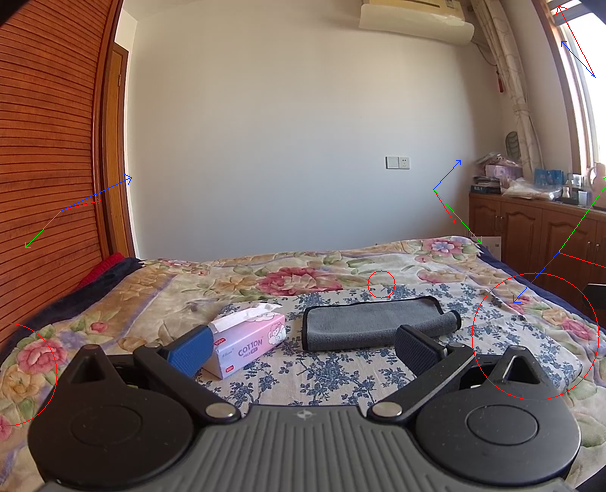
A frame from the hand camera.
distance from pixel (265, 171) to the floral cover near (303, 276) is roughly 1071 mm
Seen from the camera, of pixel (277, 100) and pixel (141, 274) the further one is pixel (277, 100).
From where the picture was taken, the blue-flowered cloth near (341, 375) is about 394 mm away.
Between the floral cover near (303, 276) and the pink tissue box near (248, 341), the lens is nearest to the pink tissue box.
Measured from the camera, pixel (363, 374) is 389 mm away.
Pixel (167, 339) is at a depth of 552 mm.
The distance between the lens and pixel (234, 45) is 1483 mm.
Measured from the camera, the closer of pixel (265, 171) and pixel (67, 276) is pixel (67, 276).
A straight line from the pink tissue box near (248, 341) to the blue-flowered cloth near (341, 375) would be 152 mm long.
